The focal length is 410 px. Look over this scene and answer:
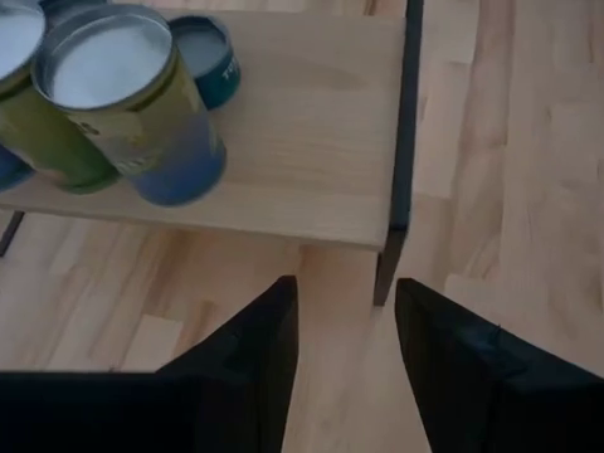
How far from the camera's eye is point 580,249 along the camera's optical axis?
37.9 cm

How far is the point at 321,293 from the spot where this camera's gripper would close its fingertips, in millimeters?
281

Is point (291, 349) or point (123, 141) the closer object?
point (291, 349)

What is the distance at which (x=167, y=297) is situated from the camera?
40.2 centimetres

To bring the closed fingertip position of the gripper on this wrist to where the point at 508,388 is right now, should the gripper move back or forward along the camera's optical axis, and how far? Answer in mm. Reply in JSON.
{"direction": "back", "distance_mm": 53}

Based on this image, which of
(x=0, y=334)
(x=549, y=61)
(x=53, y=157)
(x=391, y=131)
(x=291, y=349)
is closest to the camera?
(x=291, y=349)

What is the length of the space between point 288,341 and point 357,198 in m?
0.184

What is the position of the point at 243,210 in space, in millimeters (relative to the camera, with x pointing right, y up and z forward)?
(-37, 10, 263)

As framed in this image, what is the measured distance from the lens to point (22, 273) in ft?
1.413

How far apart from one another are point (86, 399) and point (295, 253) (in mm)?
372

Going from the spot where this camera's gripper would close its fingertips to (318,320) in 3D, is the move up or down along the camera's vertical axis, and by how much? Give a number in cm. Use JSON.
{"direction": "down", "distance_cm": 6.7}

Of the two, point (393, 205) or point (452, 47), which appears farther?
point (452, 47)

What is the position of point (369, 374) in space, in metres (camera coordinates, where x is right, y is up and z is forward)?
(0.059, -0.129, 0.352)

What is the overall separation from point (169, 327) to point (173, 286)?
0.134ft

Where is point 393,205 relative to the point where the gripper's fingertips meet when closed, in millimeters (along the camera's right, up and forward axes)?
(35, 31, 109)

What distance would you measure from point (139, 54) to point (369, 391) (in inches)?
11.86

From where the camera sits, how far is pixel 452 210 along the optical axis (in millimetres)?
409

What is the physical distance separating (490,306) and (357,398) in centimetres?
14.7

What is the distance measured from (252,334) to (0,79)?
0.657ft

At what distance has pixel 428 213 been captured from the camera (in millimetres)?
411

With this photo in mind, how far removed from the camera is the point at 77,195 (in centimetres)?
28.1

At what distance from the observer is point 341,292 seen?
38.5 centimetres

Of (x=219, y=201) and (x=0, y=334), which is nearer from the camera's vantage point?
(x=219, y=201)

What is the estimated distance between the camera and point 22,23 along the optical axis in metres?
0.212

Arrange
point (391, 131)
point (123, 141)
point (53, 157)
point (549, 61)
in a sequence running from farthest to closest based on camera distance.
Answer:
point (549, 61) → point (391, 131) → point (53, 157) → point (123, 141)

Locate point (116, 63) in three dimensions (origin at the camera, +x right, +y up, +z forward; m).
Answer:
(-0.089, 0.079, 0.199)

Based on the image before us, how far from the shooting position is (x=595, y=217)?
1.285ft
